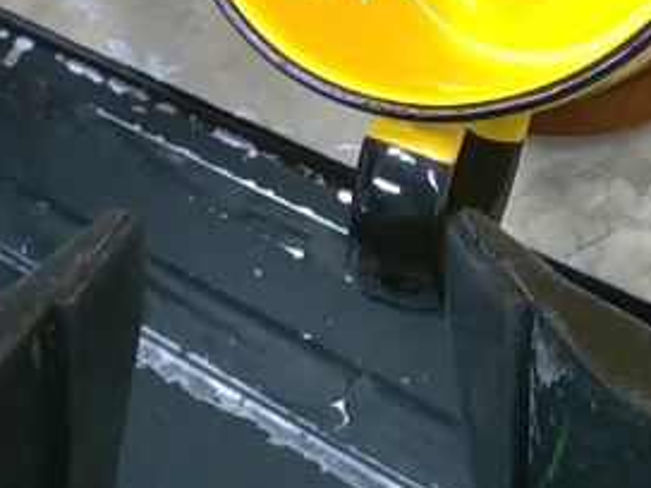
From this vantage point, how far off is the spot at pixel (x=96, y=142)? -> 26.1 centimetres.
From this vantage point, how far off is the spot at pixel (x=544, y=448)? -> 9.3 centimetres.
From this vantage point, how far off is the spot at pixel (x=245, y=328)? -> 25.0 centimetres.
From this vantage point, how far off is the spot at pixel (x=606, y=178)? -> 21.5 centimetres.
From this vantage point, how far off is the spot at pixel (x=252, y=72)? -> 24.4 centimetres.
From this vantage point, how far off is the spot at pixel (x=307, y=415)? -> 24.6 centimetres.
